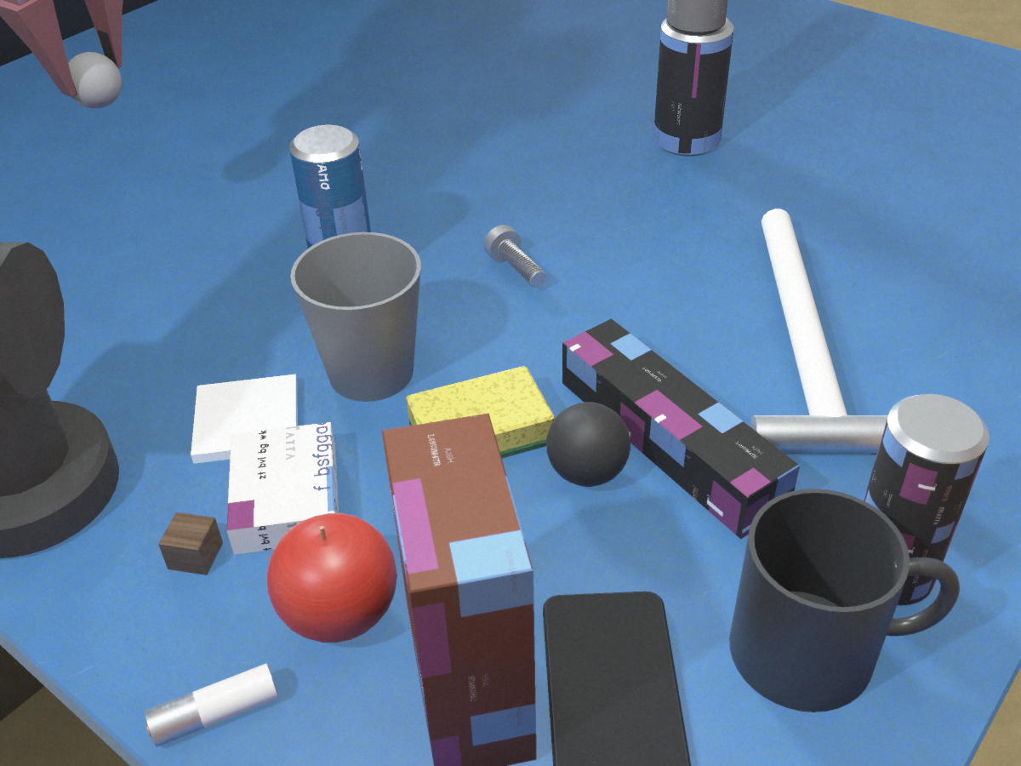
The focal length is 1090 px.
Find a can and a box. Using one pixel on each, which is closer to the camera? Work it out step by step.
Can: pixel (926, 476), depth ≈ 58.8 cm
Box: pixel (465, 591), depth ≈ 48.6 cm
Compare the depths: 48.6 < 58.8
Answer: box
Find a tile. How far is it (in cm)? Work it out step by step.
Position in the image: (241, 413)
Opposite edges: (194, 424), (297, 412)
Size in the image = sqrt((297 - 194)^2 + (424 - 412)^2) = 104 px
Real size ≈ 7.4 cm
Distance = focal length * real size / size in the image = 1090 * 7.4 / 104 = 77.6 cm
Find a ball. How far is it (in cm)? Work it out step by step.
Position in the image: (588, 444)
Opposite edges: (546, 444), (630, 444)
Size in the image = 630 - 546 = 84 px
Real size ≈ 5.5 cm
Distance = focal length * real size / size in the image = 1090 * 5.5 / 84 = 71.4 cm
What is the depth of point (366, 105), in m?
1.154
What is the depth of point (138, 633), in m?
0.666
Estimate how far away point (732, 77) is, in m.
1.180
